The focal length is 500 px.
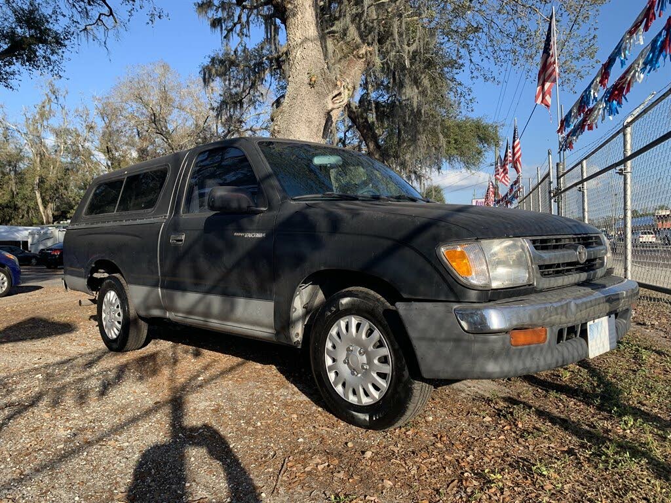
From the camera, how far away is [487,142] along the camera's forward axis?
26672 millimetres

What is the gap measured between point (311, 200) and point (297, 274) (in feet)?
1.87

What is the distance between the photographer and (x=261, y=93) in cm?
1844

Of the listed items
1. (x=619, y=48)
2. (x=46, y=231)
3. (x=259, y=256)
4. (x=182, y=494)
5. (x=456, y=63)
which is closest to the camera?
(x=182, y=494)

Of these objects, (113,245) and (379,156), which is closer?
(113,245)

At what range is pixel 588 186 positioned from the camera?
7.26 m

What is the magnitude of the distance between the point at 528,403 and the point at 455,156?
76.2 ft

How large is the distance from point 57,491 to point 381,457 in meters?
1.63

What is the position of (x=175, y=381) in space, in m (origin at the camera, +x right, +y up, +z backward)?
(-1.29, -1.05, -4.06)

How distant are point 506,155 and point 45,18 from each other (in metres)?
20.6

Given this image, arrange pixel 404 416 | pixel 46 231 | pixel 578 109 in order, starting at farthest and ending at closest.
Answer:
pixel 46 231 → pixel 578 109 → pixel 404 416

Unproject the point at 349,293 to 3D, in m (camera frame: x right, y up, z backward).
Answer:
(0.08, -0.25, -3.00)

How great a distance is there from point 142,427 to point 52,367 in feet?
6.49

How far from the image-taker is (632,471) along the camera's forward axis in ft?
7.92

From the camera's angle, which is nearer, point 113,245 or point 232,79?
point 113,245

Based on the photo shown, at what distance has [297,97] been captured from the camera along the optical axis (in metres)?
9.89

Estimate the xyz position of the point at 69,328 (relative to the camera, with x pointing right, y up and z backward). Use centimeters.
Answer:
(-344, -100, -648)

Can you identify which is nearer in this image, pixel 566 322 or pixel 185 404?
pixel 566 322

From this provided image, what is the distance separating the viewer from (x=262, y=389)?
377cm

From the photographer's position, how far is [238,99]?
18.1m

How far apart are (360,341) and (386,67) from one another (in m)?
14.1

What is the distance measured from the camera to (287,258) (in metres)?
3.31

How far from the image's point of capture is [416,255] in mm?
2688
